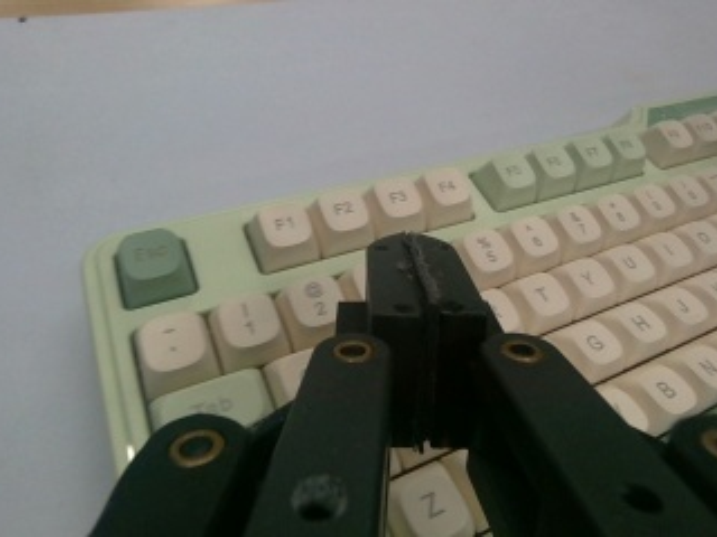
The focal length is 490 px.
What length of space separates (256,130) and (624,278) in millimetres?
168

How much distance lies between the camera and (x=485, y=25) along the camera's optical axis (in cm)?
33.7

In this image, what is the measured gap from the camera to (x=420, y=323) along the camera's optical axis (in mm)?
76

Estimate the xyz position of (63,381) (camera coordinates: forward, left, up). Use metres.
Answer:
(0.144, 0.088, -0.034)

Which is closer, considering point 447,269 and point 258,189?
point 447,269

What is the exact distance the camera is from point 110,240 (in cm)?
14.0

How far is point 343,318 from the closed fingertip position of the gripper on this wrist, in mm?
24

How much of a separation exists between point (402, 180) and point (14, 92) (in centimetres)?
19.5

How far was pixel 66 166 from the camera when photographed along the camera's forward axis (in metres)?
0.20

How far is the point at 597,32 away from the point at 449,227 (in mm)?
289

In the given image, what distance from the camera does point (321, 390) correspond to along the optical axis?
6.4cm

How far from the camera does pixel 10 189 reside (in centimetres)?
18.9

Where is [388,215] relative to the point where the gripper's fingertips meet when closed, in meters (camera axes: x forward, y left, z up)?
(0.040, 0.000, 0.018)

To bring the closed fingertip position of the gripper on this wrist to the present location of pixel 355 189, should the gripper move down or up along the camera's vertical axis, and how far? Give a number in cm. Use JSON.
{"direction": "up", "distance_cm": 2.8}

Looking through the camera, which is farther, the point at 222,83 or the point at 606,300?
the point at 222,83

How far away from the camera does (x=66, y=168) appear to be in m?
0.20

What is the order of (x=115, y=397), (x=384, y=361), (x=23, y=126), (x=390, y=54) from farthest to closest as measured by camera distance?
(x=390, y=54) > (x=23, y=126) > (x=115, y=397) > (x=384, y=361)

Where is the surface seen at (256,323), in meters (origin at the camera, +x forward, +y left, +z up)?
(0.124, 0.026, -0.014)

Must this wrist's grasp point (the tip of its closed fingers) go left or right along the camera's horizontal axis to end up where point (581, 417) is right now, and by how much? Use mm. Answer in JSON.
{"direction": "right", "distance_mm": 17}

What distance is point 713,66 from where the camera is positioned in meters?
0.34

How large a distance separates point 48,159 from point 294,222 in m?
0.13

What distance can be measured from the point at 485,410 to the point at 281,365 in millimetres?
62

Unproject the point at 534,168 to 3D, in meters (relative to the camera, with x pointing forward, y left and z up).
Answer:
(0.179, -0.065, 0.037)

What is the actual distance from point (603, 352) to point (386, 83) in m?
0.19

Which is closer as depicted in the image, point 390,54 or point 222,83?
point 222,83

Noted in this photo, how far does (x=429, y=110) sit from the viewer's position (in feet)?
0.86

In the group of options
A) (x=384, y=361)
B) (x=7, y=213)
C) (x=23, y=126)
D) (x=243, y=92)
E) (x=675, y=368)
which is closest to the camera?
(x=384, y=361)
